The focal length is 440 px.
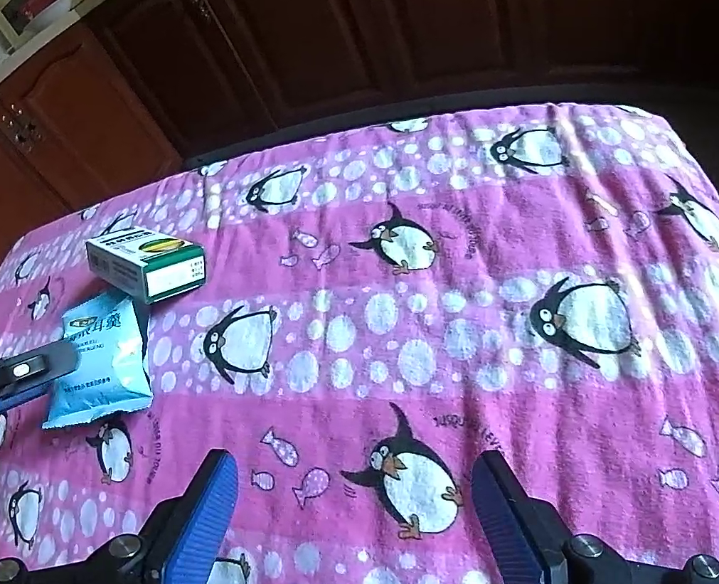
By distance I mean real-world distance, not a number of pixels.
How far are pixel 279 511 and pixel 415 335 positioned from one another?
0.108 m

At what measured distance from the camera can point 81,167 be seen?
99.5cm

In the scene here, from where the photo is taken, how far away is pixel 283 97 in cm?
121.8

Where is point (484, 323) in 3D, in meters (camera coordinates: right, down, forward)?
(0.061, 0.014, 0.209)

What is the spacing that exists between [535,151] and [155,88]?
1.303 metres

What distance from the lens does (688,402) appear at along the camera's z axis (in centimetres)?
14.7

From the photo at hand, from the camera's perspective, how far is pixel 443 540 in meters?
0.153

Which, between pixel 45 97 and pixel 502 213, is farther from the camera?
pixel 45 97

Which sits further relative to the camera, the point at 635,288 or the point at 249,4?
the point at 249,4

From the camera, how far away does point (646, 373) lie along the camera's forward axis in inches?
6.45

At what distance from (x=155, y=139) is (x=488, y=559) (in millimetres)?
1482

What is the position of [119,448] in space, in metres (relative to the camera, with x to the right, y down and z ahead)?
(-0.152, 0.095, 0.234)

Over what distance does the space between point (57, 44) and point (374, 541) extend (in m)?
1.376

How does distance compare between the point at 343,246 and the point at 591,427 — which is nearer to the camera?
the point at 591,427

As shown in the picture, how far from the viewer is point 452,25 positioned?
99.3cm

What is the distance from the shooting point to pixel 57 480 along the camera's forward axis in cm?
23.3

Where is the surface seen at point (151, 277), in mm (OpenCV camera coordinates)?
(-132, -12, 258)

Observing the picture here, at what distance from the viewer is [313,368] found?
22.5 centimetres

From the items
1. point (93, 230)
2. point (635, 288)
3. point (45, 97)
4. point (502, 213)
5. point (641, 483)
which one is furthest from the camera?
point (45, 97)

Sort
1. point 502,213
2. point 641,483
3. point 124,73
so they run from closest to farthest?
point 641,483, point 502,213, point 124,73

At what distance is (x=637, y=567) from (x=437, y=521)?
0.109 m

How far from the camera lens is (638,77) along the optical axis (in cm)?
98.5

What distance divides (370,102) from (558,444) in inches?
48.57
